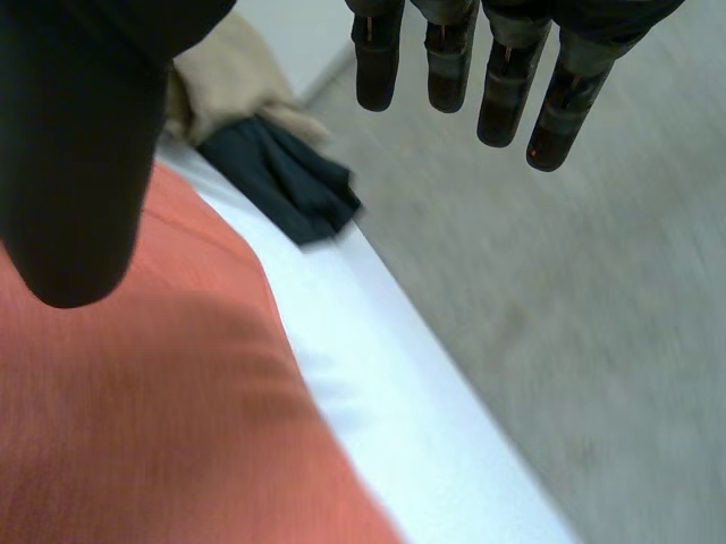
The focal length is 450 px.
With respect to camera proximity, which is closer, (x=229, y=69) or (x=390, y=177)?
(x=229, y=69)

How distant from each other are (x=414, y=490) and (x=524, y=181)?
19.20 inches

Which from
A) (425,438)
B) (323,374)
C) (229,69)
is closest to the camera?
(323,374)

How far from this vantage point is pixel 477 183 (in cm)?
69.1

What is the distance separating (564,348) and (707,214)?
0.233 m

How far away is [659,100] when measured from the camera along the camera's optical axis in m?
0.586

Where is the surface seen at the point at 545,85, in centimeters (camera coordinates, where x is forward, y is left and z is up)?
(66.7, -27.9, 27.5)

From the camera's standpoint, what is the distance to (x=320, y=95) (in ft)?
2.963

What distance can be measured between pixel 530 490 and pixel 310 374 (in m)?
0.365

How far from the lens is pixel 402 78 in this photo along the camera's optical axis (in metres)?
0.806

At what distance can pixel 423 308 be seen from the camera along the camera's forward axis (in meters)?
0.694

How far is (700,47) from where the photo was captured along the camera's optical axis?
575mm

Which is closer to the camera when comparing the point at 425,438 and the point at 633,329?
the point at 425,438

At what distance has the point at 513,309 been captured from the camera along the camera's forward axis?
0.626 m

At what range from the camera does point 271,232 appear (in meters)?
0.436

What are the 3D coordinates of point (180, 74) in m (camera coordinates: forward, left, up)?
(0.369, 0.148, 0.162)

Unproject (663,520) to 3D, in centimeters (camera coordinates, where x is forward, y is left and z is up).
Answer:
(49.6, -34.1, -28.3)

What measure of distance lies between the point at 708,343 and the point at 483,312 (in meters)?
0.262

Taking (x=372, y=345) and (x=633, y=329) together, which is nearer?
(x=372, y=345)

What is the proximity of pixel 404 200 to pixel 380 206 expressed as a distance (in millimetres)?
45

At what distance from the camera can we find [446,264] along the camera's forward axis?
2.265ft

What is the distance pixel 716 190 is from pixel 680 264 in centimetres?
9.9

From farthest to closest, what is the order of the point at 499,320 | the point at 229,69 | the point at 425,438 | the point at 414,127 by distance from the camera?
the point at 414,127, the point at 499,320, the point at 229,69, the point at 425,438
